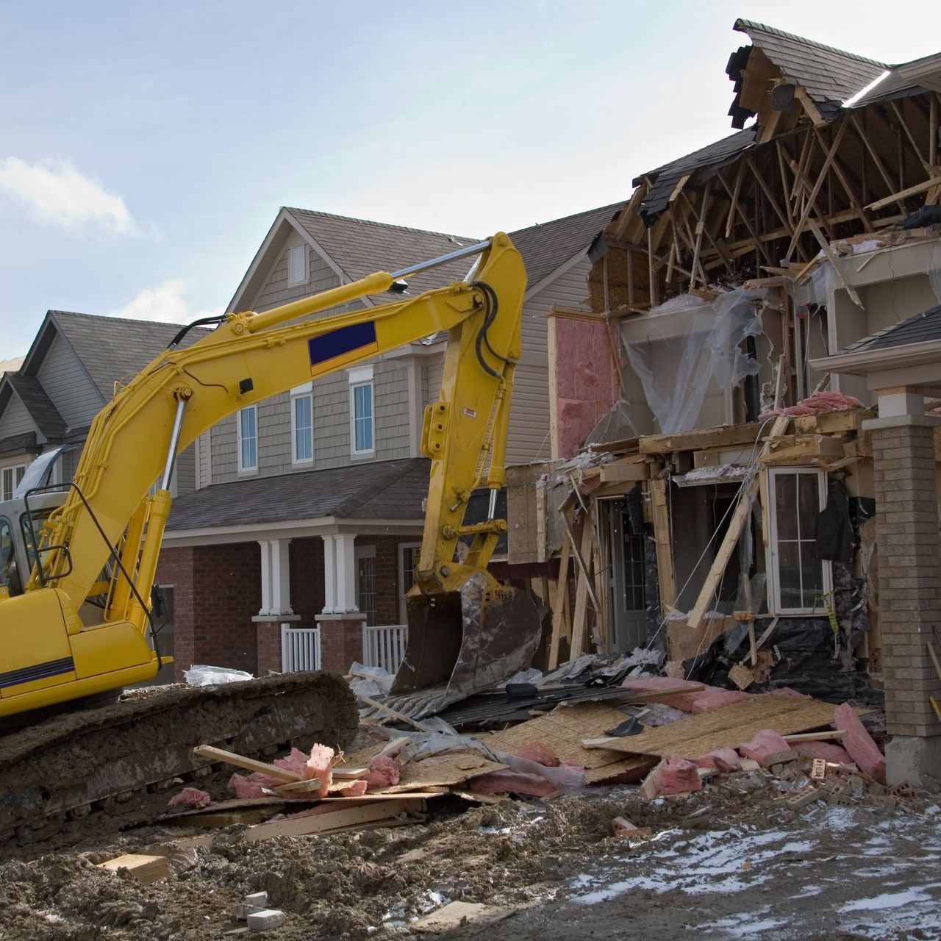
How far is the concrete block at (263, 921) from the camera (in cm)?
736.3
